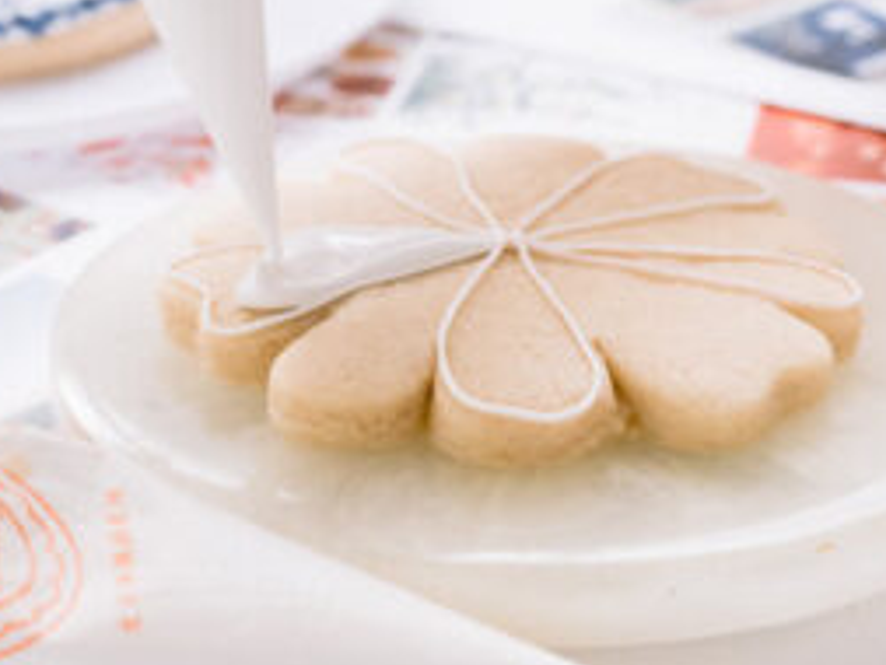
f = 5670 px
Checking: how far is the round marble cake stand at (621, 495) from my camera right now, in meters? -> Roughly 0.753 m
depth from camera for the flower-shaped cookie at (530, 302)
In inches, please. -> Roughly 30.9 in
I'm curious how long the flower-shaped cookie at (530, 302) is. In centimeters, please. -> Roughly 9.6 cm
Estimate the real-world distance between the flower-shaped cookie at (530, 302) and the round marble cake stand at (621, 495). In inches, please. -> Roughly 1.6 in
